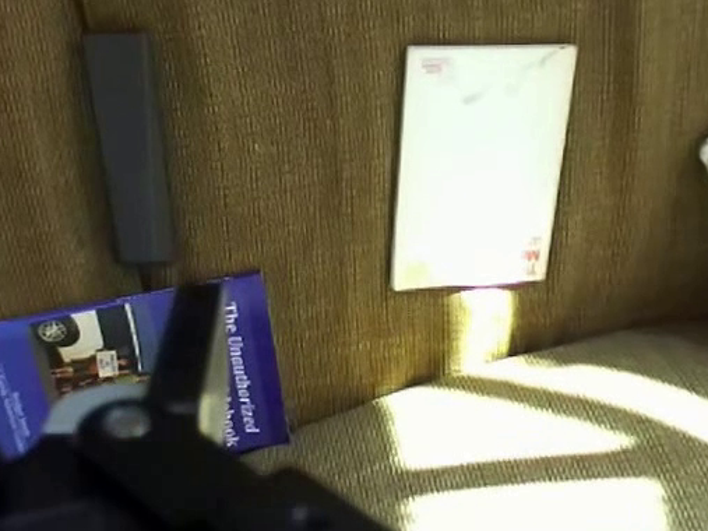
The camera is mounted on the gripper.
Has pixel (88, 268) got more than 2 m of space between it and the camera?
No
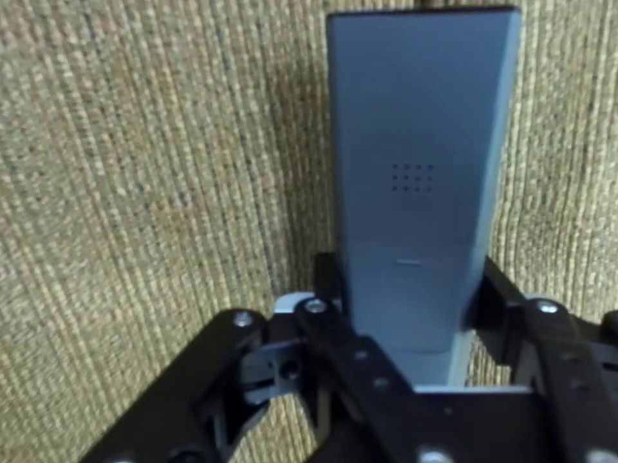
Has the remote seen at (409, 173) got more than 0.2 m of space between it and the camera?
No
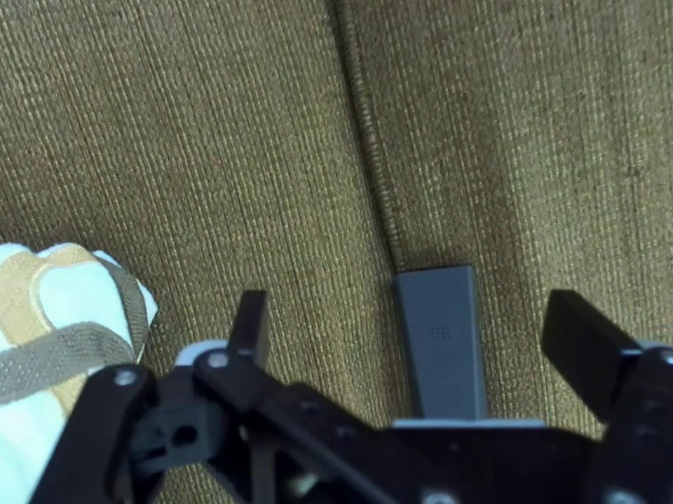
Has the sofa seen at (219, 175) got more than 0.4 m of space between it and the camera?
No
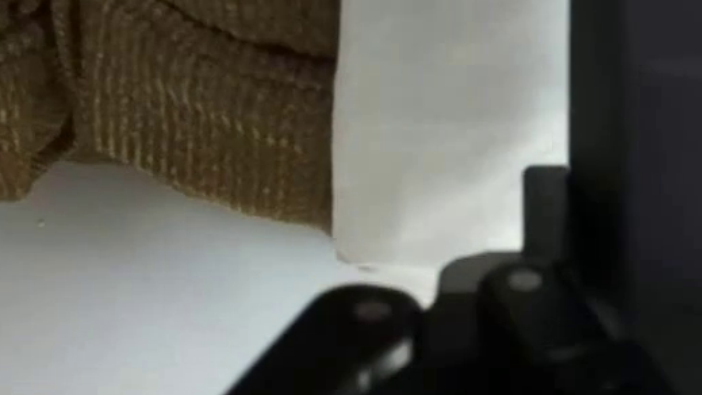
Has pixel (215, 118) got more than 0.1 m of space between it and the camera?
Yes
